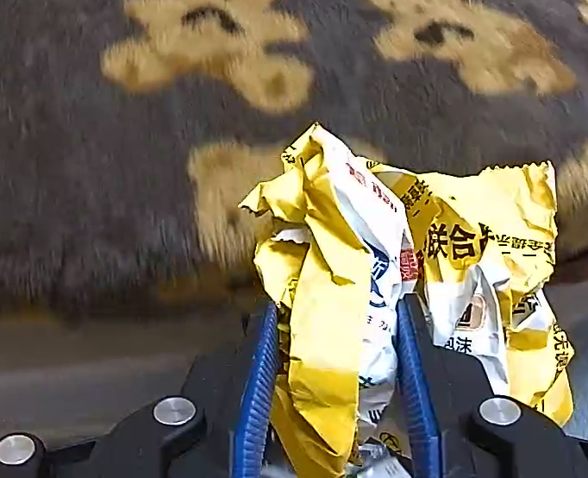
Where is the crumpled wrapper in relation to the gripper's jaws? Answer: Between the two jaws
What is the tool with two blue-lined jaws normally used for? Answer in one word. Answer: Gripping
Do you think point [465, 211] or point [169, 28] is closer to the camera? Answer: point [465, 211]
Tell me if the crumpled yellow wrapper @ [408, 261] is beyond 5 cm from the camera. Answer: yep
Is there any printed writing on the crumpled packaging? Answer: Yes, there is
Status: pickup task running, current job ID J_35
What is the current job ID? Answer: The current job ID is J_35.
